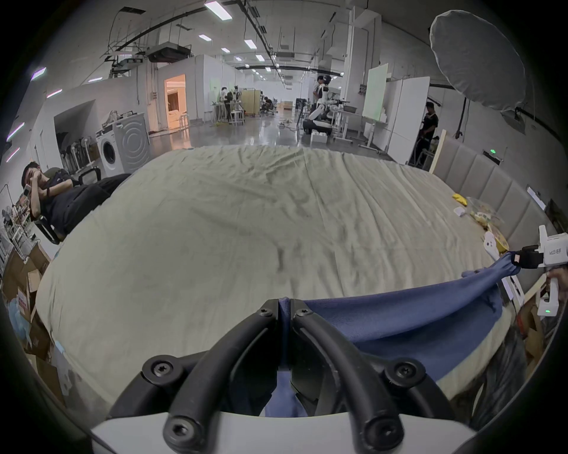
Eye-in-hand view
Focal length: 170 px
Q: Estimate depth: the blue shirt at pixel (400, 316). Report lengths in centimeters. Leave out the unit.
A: 10.7
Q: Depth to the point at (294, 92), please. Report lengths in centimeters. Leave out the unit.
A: 534.4
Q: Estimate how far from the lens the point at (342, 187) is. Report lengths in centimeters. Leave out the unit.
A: 54.7
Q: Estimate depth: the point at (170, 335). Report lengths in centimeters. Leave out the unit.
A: 17.7
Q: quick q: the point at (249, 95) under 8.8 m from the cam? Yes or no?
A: yes
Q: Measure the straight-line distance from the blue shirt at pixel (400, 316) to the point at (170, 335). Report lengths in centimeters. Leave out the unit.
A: 28.7
